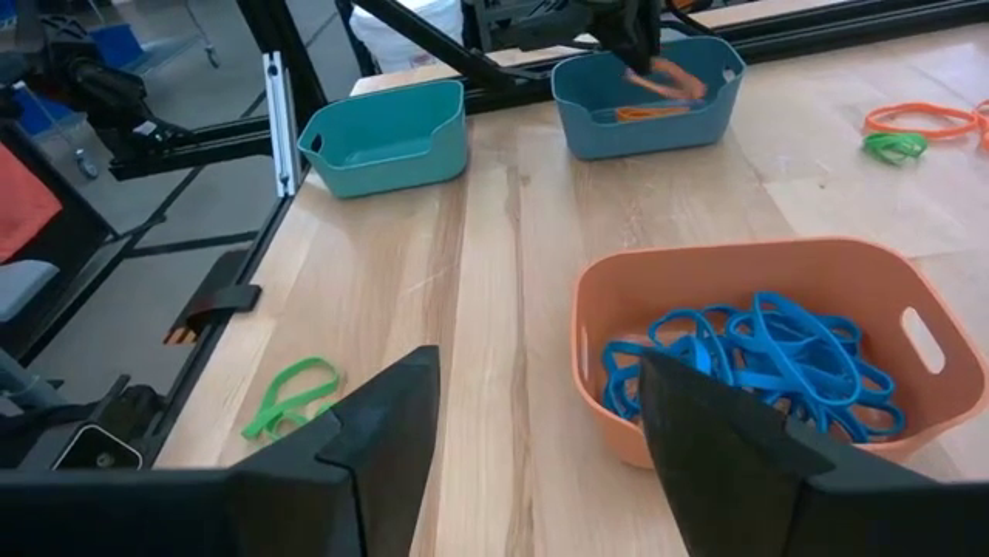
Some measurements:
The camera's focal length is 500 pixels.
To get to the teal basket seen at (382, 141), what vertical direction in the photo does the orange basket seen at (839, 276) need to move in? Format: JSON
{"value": "up"}
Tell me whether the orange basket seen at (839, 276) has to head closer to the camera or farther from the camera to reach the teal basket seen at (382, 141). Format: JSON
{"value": "farther"}
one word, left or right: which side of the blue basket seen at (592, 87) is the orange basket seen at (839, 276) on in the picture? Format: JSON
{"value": "right"}
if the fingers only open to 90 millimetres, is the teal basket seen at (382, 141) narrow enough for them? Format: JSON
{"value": false}
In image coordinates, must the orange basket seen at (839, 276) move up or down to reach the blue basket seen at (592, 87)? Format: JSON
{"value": "up"}
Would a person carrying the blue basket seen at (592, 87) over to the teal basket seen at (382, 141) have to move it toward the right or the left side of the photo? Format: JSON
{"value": "left"}
